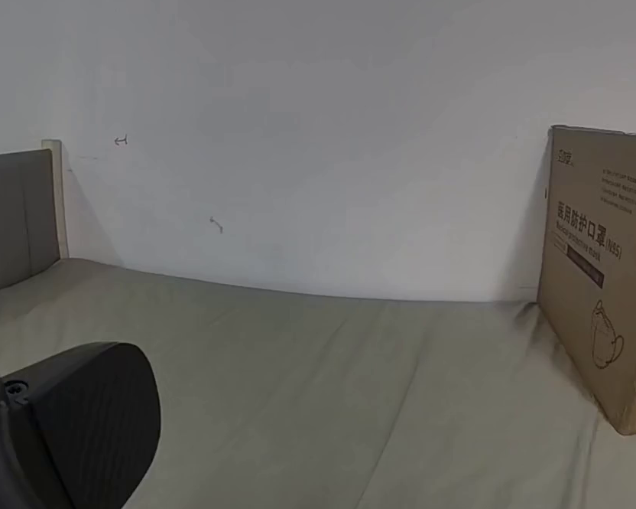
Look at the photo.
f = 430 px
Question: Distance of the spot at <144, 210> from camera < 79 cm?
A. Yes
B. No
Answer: B

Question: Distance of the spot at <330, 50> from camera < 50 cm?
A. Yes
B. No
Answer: B

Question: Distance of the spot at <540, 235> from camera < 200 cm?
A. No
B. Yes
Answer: B

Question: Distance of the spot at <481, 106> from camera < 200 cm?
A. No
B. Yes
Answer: B

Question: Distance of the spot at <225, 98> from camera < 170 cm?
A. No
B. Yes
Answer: B

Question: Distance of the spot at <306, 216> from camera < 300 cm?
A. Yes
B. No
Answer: A

